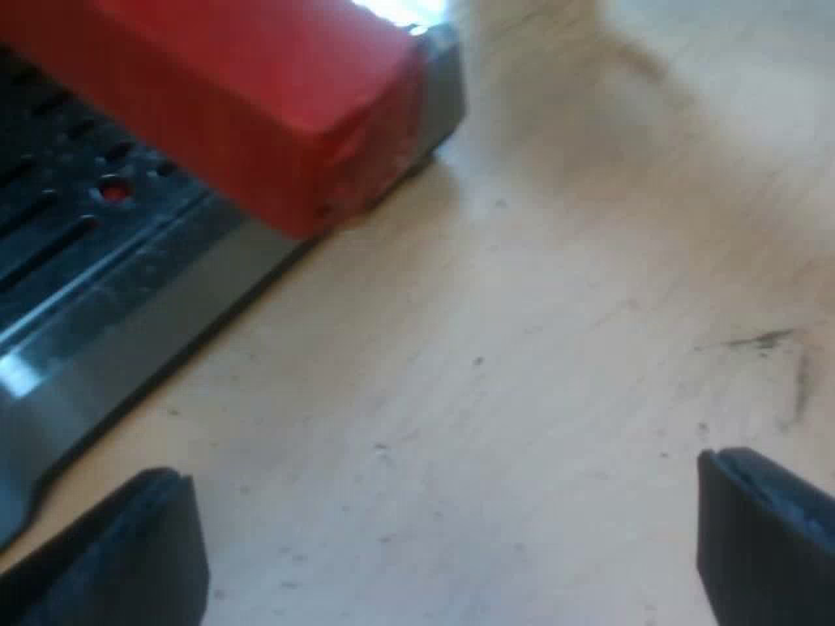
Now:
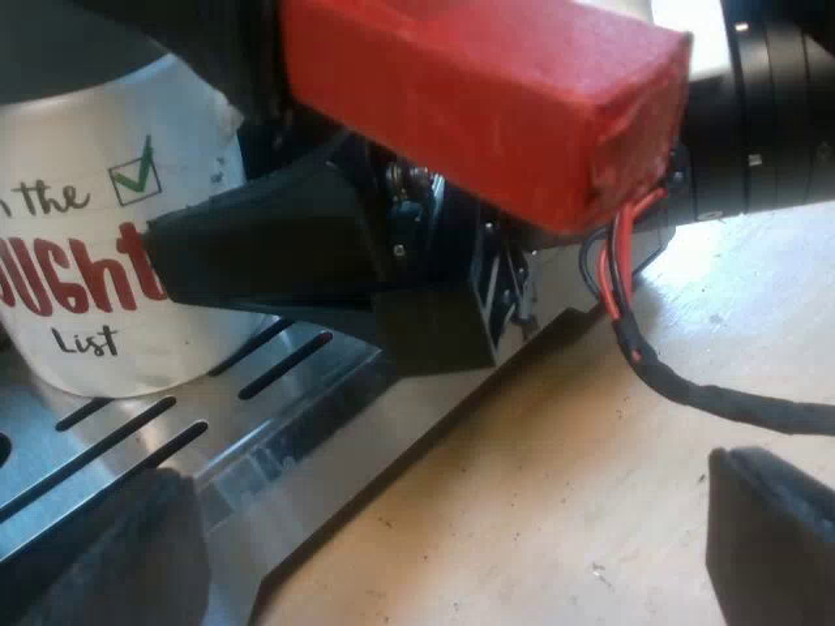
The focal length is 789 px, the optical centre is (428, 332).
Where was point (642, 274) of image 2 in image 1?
[437, 152]
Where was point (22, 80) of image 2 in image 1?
out of view
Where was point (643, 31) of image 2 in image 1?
[377, 38]
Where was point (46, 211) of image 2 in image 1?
out of view
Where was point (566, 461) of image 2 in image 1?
[357, 346]
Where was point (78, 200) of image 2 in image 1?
out of view
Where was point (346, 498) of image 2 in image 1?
[130, 396]
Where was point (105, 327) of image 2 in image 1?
out of view
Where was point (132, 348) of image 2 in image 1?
out of view
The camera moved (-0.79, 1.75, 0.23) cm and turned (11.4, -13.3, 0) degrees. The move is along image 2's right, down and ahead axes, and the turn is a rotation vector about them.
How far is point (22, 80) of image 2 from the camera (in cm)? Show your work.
In image 1: out of view, so can't triangulate
Depth ~ 17.7 cm
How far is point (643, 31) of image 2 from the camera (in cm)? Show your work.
In image 1: (377, 38)
Lens distortion: small
With the camera's turn undone = (377, 38) rotated by (-11.4, 13.3, 0) degrees = (560, 205)
Parallax in y = 205 - 31 = 174 px
Pixels from centre = 205 - 332 = -127 px
Depth = (focal length * move down - pixels from centre * move ahead) / parallax = (789 * 1.75 - (-127) * 0.23) / 174 = (1380.75 - (-29.21)) / 174 = 1409.96 / 174 = 8.1 cm
